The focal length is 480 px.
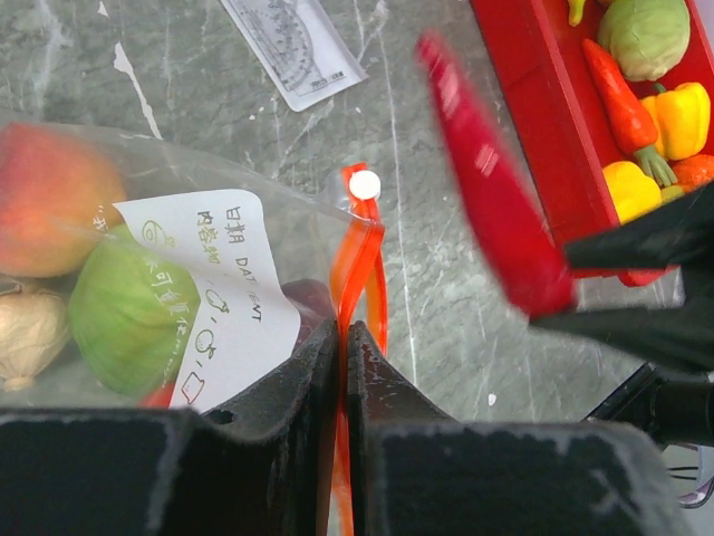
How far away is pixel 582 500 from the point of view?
30 millimetres

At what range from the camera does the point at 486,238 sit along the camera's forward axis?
0.17 meters

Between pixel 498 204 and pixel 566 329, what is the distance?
0.285 ft

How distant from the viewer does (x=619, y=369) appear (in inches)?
19.80

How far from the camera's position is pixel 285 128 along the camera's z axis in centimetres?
37.1

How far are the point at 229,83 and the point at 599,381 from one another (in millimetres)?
444

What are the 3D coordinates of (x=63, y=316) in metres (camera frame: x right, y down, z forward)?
(-0.153, 0.025, 0.251)

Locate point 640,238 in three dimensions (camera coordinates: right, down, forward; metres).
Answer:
(0.117, -0.012, 0.196)

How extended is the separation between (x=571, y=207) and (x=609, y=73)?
19.7cm

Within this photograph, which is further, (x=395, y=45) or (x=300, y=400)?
(x=395, y=45)

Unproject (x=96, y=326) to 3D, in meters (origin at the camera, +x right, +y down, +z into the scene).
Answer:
(-0.120, 0.027, 0.221)

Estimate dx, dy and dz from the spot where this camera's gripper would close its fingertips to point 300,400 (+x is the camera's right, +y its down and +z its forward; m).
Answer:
(-0.005, 0.004, -0.067)

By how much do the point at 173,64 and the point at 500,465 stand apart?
0.37m

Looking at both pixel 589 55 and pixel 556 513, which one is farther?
pixel 589 55

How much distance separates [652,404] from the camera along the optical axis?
1.610 feet

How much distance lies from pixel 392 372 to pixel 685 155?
0.60 meters

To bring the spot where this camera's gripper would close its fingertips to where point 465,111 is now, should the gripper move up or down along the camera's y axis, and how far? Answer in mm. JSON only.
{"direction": "up", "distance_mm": 69}

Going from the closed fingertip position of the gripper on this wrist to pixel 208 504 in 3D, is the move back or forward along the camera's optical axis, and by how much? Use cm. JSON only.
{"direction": "back", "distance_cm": 11.3}

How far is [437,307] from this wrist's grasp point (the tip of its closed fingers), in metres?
0.27

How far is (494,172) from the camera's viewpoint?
155mm

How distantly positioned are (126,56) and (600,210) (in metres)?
0.40

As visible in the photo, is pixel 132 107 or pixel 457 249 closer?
pixel 132 107

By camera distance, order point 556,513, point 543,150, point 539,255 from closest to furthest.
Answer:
point 556,513, point 539,255, point 543,150

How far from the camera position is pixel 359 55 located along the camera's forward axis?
1.366 feet

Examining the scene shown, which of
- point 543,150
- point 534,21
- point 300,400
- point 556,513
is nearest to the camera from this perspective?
point 556,513

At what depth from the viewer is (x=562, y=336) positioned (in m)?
0.47

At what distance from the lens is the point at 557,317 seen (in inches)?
8.24
